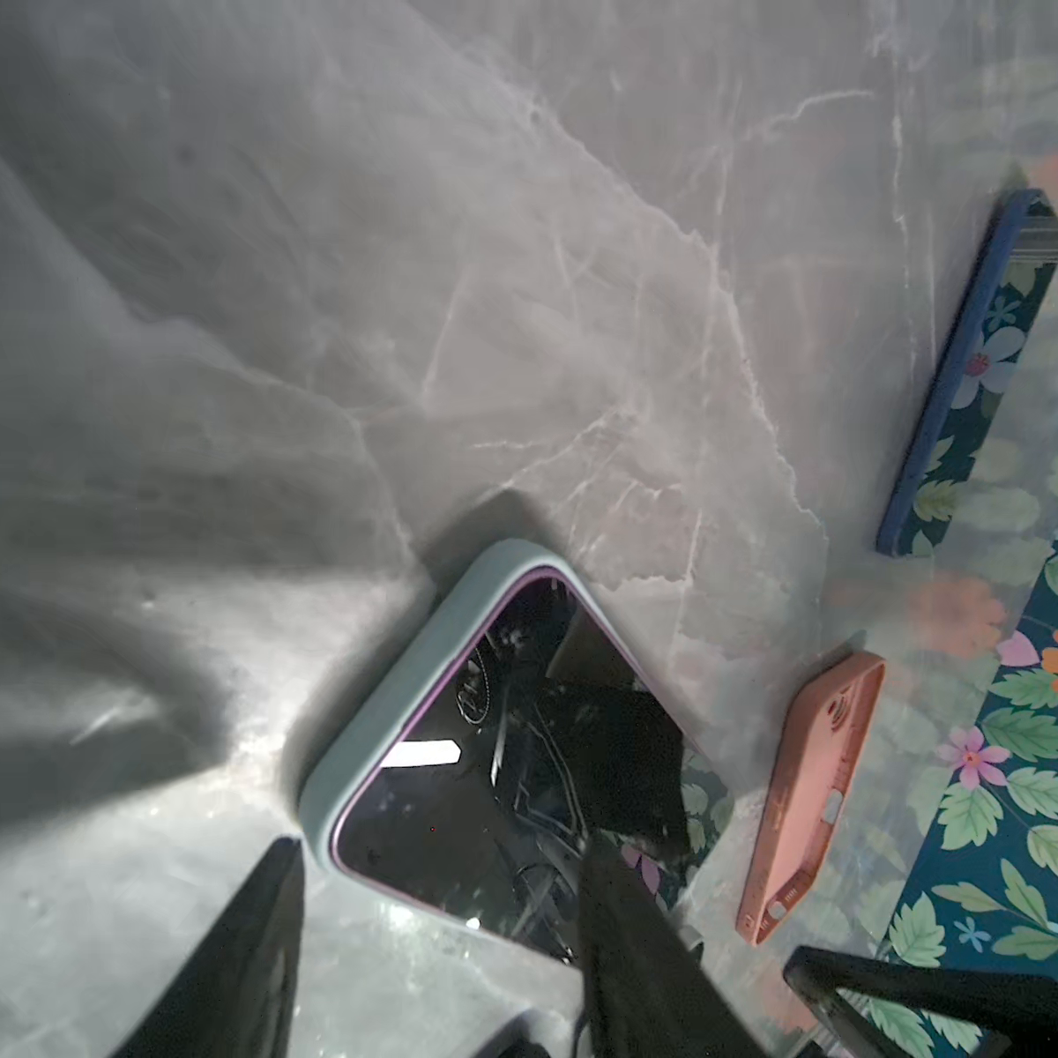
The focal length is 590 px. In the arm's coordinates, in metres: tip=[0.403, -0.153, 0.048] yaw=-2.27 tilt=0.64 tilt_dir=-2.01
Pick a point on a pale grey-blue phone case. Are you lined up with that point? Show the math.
Pale grey-blue phone case: pixel (366, 724)
Where the gripper would land if lowered vertically: (369, 790)
Offset right in the image ≈ 0.003 m
Offset up in the image ≈ 0.009 m
Image right, in the arm's axes = (cos(yaw), sin(yaw)) = (cos(-2.27), sin(-2.27)) = (-0.644, -0.765)
Image up, in the arm's axes = (-sin(yaw), cos(yaw)) = (0.765, -0.644)
Move = offset right × image right + offset up × image up = 0.003 × (-0.644, -0.765) + 0.009 × (0.765, -0.644) = (0.005, -0.008) m
New position = tip + move = (0.403, -0.153) + (0.005, -0.008) = (0.408, -0.161) m
Distance to move = √(0.005² + (-0.008)²) = 0.009 m
Lined up (within 0.02 m)? 0.009 < 0.02, so yes
